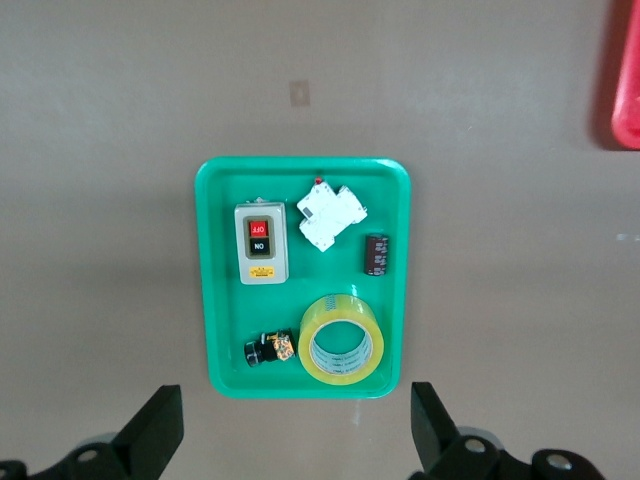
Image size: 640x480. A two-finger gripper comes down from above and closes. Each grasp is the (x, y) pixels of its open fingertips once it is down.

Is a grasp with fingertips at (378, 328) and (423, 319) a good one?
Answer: No

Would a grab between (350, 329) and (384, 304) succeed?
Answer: Yes

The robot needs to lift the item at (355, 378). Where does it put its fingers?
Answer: [[358, 334], [387, 331]]

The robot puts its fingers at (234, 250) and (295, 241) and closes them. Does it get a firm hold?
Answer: Yes

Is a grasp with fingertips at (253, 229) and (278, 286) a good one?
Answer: No

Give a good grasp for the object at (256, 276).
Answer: [[233, 240], [295, 239]]

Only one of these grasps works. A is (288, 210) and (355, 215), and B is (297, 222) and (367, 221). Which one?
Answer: B

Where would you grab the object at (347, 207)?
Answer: [[298, 192], [360, 224]]

